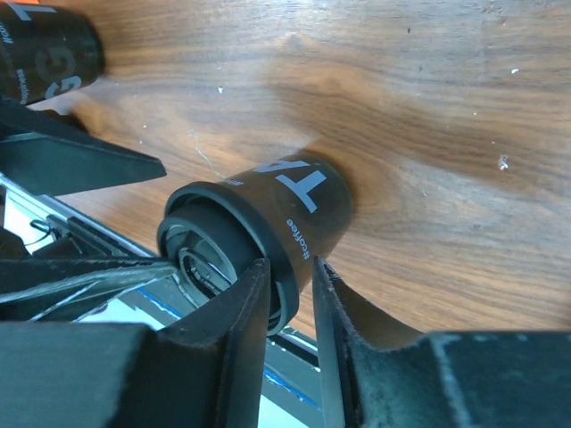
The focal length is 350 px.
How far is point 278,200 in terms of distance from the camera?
0.562ft

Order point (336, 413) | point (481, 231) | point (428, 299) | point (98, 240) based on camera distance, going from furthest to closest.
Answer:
point (98, 240) → point (428, 299) → point (481, 231) → point (336, 413)

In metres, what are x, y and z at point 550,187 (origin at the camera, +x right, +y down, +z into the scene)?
(0.121, -0.015, 0.163)

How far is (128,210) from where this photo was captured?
438mm

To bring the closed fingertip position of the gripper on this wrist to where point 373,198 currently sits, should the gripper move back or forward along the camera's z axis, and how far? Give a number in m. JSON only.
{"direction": "forward", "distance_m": 0.072}

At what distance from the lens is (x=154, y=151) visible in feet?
1.117

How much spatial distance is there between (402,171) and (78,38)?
0.954ft

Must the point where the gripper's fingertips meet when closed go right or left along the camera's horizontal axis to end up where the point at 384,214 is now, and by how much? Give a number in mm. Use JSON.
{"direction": "right", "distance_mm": 59}

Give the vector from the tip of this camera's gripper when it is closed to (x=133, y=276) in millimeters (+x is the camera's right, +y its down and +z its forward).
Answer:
(-76, 10, 21)

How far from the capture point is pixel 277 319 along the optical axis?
0.166 metres

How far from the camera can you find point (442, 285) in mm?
222

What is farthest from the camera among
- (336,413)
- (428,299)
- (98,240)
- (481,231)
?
(98,240)

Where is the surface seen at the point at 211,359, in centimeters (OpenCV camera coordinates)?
(-1.1, 1.9, 4.8)

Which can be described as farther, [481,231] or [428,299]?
[428,299]

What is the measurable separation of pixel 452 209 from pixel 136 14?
0.271m

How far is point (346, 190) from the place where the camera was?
0.723 feet

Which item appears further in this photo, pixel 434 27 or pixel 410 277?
pixel 410 277

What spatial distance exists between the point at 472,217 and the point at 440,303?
6.8cm

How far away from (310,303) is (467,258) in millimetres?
148

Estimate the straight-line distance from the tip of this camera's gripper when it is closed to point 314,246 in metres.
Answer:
0.031

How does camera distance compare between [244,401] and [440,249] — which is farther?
[440,249]

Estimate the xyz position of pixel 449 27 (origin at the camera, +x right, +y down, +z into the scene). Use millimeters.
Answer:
(71, -87, 157)

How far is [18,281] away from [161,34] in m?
0.211

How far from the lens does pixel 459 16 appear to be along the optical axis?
0.153 m

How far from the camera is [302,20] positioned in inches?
7.69

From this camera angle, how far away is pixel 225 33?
23.0cm

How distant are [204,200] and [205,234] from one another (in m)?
0.023
